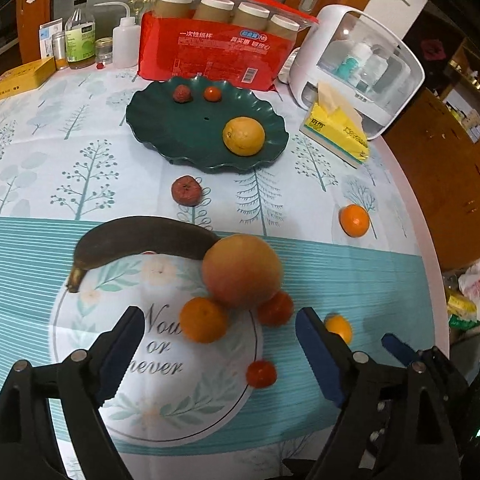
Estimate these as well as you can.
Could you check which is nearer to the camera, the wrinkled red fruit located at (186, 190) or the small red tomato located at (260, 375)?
the small red tomato

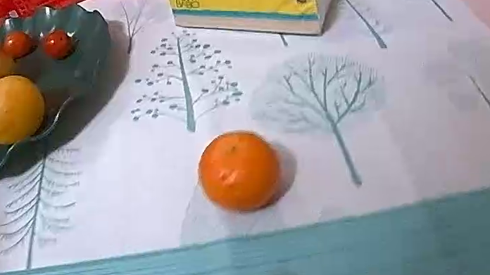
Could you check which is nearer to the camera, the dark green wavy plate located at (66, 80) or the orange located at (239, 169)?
the orange

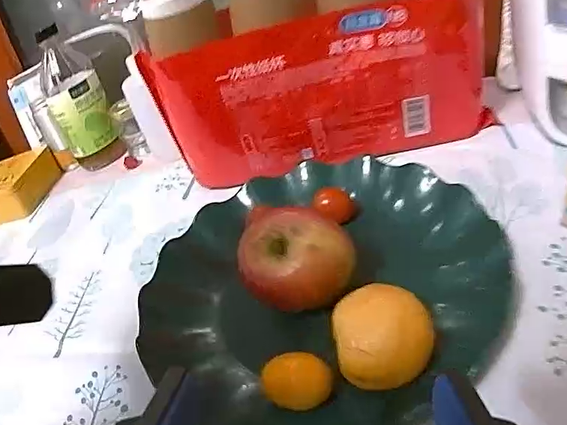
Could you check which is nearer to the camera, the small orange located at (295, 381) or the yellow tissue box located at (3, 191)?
the small orange

